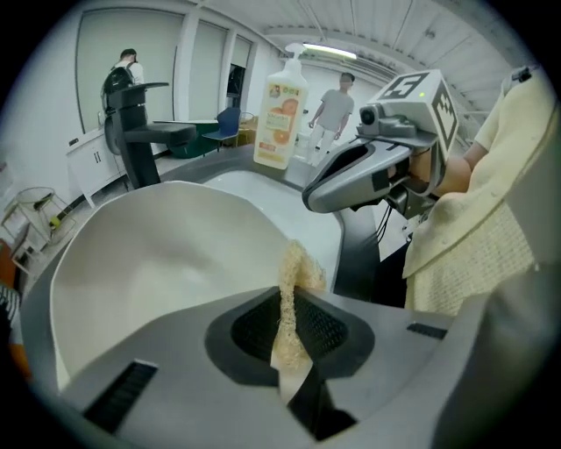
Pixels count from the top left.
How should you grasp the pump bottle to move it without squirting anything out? Grip its body, not the pump
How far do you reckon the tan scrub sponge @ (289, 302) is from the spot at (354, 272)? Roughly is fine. Roughly 6 in.
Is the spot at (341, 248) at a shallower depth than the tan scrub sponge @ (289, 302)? No.
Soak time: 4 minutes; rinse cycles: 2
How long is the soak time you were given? 4 minutes
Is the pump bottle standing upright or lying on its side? Standing upright
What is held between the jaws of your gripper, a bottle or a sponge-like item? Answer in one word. Sponge
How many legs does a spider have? Eight legs
